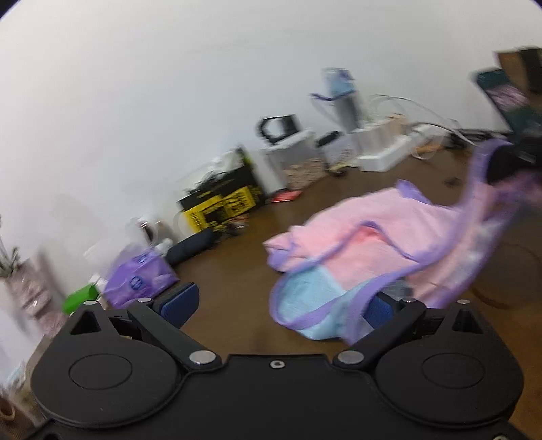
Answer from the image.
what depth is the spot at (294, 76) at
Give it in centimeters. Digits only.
60.0
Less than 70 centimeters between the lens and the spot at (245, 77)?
Yes.
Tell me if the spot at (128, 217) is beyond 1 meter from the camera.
No.
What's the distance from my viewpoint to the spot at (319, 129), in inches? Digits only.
25.9
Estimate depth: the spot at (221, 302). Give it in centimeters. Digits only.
31.0
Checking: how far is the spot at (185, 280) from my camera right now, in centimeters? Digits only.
42.4
